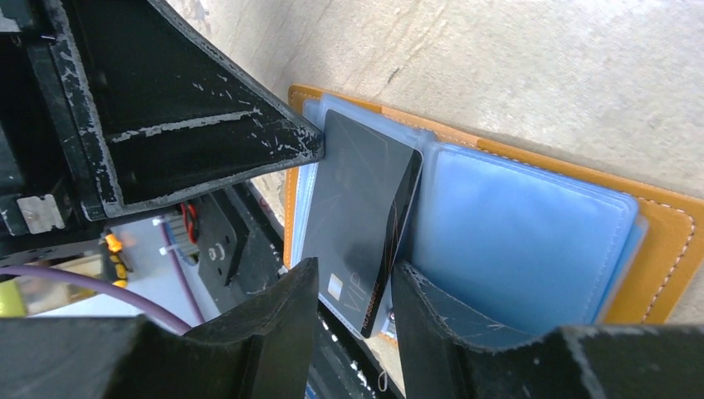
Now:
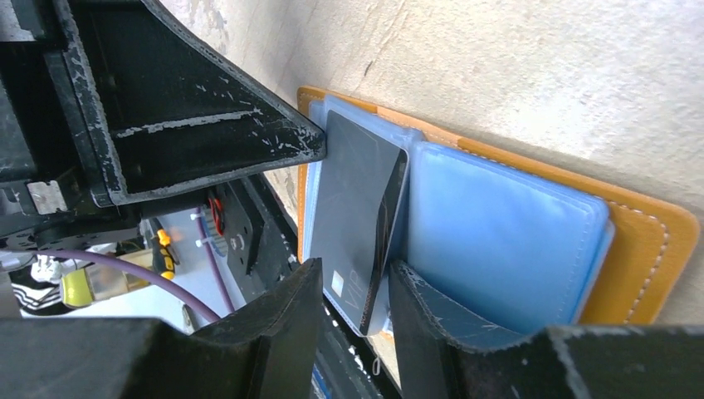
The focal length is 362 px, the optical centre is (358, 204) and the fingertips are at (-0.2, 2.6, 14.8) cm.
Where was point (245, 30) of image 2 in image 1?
[233, 24]
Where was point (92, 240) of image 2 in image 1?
[46, 254]
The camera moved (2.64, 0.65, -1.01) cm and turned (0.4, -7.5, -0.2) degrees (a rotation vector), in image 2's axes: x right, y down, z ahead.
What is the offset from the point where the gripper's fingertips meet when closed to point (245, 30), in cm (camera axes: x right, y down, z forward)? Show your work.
Same point in image 1: (233, 24)
Lens distortion: small
With the camera's turn undone = (233, 24) rotated by (-0.4, 7.5, 0.2) degrees = (285, 33)
Disparity in x = 285 - 245 = 40 px
Pixels from centre = 285 - 358 = -73 px
Depth = (focal length * move right - pixels from centre * move ahead) / disparity = (362 * 2.64 - (-73) * (-1.01)) / 40 = (955.68 - 73.73) / 40 = 881.95 / 40 = 22.0 cm
Right of the camera = (x - centre x) * depth / focal length = (245 - 358) * 22.0 / 362 = -6.9 cm
Down from the camera = (y - centre y) * depth / focal length = (30 - 204) * 22.0 / 362 = -10.6 cm
Offset = (right, down, depth) - fingertips = (-6.9, -10.6, 22.0) - (-0.2, 2.6, 14.8) = (-6.7, -13.2, 7.2) cm
Would the fingertips close on that exact spot? no
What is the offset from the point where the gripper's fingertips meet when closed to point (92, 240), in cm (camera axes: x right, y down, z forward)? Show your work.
Same point in image 1: (46, 254)
Lens distortion: small
With the camera's turn undone = (46, 254) rotated by (-0.4, 7.5, 0.2) degrees = (120, 251)
Disparity in x = 120 - 92 = 28 px
Pixels from centre = 120 - 358 = -238 px
Depth = (focal length * move right - pixels from centre * move ahead) / disparity = (362 * 2.64 - (-238) * (-1.01)) / 28 = (955.68 - 240.38) / 28 = 715.3 / 28 = 25.5 cm
Right of the camera: about -19.0 cm
Down from the camera: about 2.6 cm
Offset = (right, down, depth) - fingertips = (-19.0, 2.6, 25.5) - (-0.2, 2.6, 14.8) = (-18.8, 0.0, 10.7) cm
Would the fingertips close on that exact spot? no
